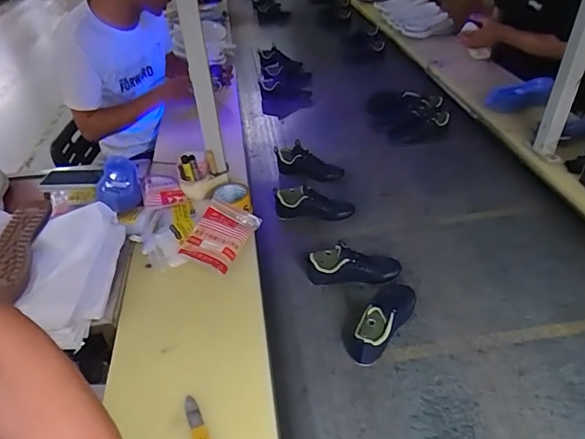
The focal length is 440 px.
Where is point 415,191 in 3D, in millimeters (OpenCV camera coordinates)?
(327, -73, 1177)

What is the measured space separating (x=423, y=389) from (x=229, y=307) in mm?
368

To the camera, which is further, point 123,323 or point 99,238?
point 99,238

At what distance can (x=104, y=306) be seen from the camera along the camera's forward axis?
0.851 meters

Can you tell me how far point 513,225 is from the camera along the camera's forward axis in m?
1.047

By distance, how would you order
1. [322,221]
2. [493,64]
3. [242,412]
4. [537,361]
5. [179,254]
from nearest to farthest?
[242,412], [537,361], [179,254], [322,221], [493,64]

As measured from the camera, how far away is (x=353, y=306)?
872 millimetres

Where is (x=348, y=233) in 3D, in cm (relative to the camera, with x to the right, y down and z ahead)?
(13.4, 3.3, 104.9)

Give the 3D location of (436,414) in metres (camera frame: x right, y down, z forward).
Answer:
(0.232, 0.314, 0.712)

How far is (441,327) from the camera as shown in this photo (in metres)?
0.827

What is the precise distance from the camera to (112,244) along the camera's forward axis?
934mm

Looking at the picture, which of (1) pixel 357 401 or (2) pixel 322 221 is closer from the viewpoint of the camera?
(1) pixel 357 401

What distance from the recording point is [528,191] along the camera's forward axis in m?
1.146

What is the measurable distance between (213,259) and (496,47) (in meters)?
1.562

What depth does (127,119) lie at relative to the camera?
1.553m

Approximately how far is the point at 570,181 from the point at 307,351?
0.830 meters

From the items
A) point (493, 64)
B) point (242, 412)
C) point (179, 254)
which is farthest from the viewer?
point (493, 64)

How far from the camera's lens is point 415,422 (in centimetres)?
70.1

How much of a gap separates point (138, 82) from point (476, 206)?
1.125 metres

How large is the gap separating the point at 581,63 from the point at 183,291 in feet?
3.347

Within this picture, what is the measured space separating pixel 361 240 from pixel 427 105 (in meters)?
0.708

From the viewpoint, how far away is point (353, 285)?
921mm
